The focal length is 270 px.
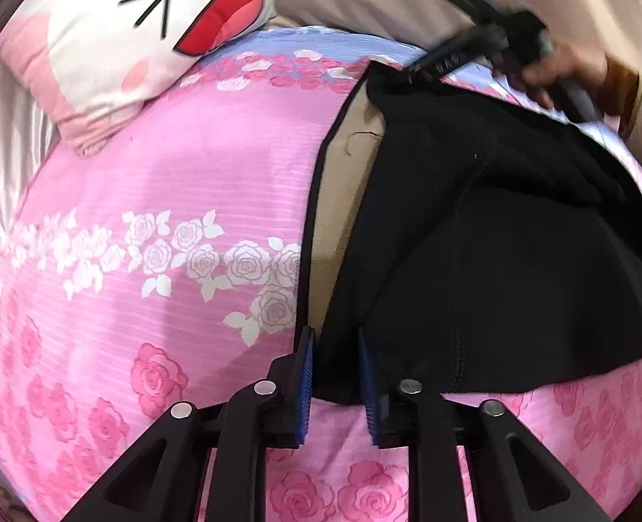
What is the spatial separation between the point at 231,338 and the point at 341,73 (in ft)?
0.986

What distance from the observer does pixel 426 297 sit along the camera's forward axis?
0.134 m

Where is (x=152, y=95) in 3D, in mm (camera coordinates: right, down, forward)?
(-202, -195, 233)

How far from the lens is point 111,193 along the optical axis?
0.562 feet

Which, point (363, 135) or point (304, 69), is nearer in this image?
point (363, 135)

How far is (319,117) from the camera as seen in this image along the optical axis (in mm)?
215

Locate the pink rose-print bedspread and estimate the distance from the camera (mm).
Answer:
(165, 200), 166 mm

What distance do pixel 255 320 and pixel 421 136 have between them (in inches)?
6.89

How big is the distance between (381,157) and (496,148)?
0.098 m

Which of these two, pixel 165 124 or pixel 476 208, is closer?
pixel 476 208

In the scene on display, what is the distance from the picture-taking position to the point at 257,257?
0.484 feet

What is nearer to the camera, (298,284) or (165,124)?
(298,284)

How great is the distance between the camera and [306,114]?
0.217 meters

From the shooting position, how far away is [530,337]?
0.120 metres

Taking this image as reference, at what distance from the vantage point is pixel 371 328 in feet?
0.418

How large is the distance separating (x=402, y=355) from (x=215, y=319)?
95 mm

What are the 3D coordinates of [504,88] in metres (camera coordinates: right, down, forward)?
(0.296, -0.290, 0.306)

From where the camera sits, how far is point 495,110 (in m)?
0.197
